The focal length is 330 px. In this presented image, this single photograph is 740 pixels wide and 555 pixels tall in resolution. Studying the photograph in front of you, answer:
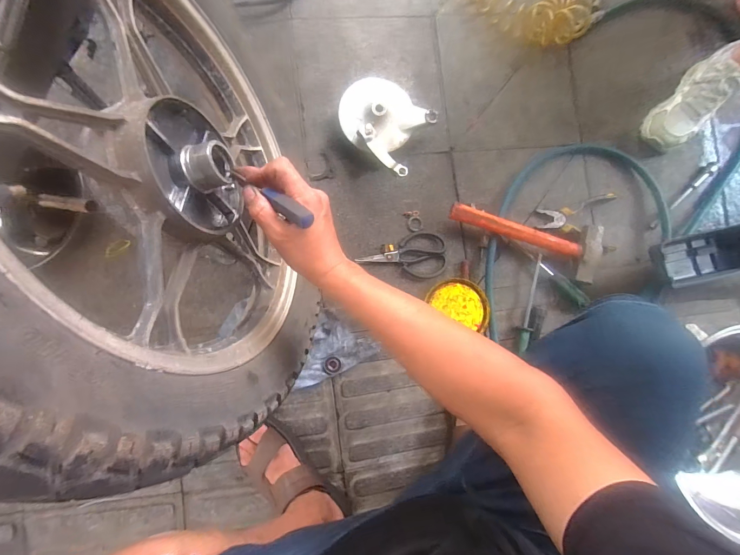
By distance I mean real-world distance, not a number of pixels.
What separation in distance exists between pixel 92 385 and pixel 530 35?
2.979 feet

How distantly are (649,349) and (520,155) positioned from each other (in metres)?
0.530

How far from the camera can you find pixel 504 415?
11.23 inches

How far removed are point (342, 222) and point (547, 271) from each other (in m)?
0.428

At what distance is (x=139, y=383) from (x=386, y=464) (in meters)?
0.529

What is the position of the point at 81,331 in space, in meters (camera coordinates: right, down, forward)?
(-0.182, 0.034, 0.211)

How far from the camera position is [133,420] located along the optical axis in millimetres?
219

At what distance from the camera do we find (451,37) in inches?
28.45

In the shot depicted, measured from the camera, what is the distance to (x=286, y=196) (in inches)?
12.92

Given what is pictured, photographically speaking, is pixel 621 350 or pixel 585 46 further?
pixel 585 46

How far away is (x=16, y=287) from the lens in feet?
0.597

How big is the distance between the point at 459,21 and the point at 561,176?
0.400 m

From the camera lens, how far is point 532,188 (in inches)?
28.40

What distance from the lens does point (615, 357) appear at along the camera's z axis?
1.040ft

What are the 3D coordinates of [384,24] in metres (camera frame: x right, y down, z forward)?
(0.030, -0.536, 0.708)

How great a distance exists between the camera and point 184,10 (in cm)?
39.0

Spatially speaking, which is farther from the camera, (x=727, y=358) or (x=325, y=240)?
(x=727, y=358)

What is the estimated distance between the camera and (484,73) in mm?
720

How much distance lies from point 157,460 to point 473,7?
92.4cm

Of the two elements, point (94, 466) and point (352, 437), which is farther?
point (352, 437)

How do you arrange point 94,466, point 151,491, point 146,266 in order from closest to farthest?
1. point 94,466
2. point 146,266
3. point 151,491

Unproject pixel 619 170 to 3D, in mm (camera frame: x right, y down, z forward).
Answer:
(545, -235, 732)

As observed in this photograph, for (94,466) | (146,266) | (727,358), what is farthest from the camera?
(727,358)
